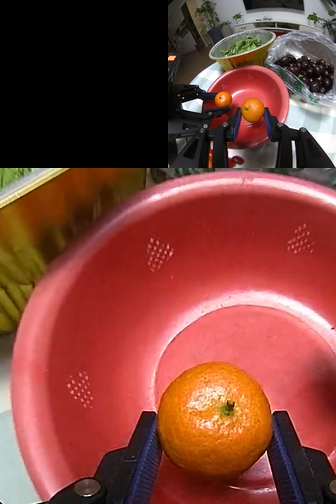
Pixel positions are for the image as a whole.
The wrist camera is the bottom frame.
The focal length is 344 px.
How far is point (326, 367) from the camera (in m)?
0.179
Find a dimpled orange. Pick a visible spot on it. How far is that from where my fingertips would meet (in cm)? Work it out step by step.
Where the fingertips would meet: at (212, 424), depth ≈ 13.1 cm
Dimpled orange: at (216, 426), depth ≈ 9.8 cm
Ahead = object depth − fingertip depth = 9.8 − 13.1 = -3.3 cm
Right of the fingertips ≈ 0.1 cm
Down from the fingertips ≈ -0.8 cm
Distance = √(ahead² + right² + down²) = √((-3.3)² + 0.1² + (-0.8)²) = 3.4 cm
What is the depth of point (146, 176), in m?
0.194
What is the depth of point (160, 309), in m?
0.180
